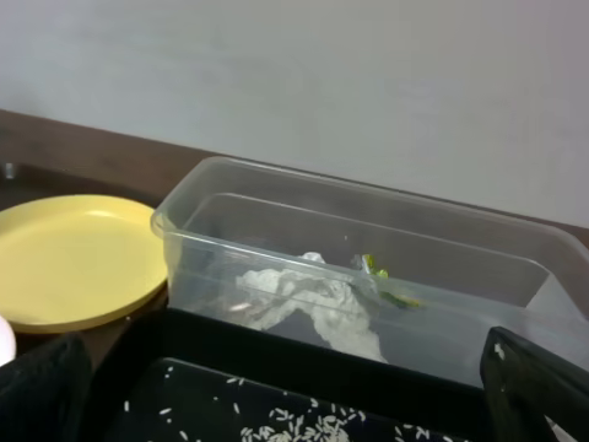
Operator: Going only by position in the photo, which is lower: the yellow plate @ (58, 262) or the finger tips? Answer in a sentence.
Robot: In the photo, the finger tips appear lower than the yellow plate @ (58, 262).
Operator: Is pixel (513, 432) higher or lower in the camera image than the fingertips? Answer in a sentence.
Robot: Pixel (513, 432) is lower in the camera image.
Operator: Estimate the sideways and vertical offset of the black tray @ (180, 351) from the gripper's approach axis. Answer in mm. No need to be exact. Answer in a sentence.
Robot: To center the black tray @ (180, 351) on the tool axis, the gripper moves 69 millimeters to the left and 130 millimeters down.
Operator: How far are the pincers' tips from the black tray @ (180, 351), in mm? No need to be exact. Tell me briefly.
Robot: Close to 206 millimeters.
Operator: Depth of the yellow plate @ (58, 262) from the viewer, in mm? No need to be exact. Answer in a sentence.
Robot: It's about 353 millimeters away.
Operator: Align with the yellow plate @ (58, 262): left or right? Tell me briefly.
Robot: Should be left.
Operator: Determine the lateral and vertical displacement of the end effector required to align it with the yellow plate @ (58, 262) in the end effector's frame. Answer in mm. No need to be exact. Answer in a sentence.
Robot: It's 197 millimeters to the left and 110 millimeters down in the gripper's frame.
